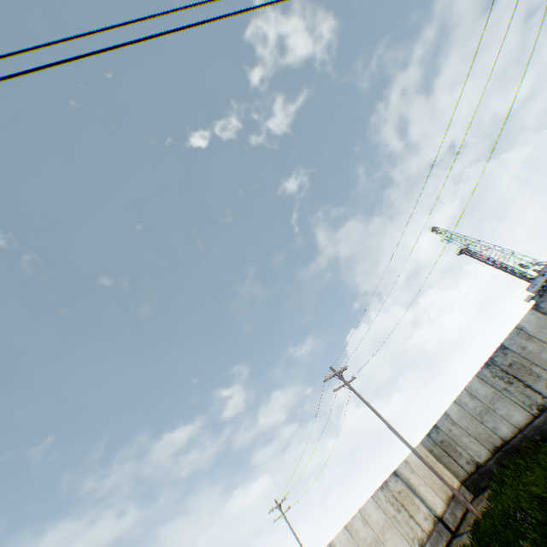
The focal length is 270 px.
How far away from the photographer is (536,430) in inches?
547

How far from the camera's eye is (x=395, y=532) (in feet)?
47.9

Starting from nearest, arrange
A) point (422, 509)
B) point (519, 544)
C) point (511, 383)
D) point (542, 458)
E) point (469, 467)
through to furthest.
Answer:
point (519, 544)
point (542, 458)
point (511, 383)
point (422, 509)
point (469, 467)

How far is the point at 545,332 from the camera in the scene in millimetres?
13016

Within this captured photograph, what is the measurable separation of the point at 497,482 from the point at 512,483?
213 centimetres

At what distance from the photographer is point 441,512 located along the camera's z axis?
15.8m

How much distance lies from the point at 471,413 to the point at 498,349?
4551 millimetres

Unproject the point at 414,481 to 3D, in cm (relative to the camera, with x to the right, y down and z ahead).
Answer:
(872, 1291, 1697)

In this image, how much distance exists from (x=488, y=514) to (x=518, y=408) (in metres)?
5.57

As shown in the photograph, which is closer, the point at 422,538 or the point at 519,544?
the point at 519,544

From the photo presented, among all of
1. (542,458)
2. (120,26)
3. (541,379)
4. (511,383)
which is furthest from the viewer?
(511,383)

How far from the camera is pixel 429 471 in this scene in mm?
17688

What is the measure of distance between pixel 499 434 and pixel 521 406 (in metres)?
2.33

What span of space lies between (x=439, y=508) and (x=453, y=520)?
73cm

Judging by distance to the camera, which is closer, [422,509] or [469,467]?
[422,509]

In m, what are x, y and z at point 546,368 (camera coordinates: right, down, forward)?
(13.19, 4.60, 13.21)

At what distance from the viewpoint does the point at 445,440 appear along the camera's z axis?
17.7 meters

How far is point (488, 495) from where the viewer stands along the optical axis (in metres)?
13.8

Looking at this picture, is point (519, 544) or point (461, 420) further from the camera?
point (461, 420)

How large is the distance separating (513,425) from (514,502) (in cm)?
514

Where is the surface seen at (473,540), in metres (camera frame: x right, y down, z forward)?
(8.24, 11.02, 11.29)

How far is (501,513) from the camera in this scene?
1087cm

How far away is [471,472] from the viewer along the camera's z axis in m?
16.8
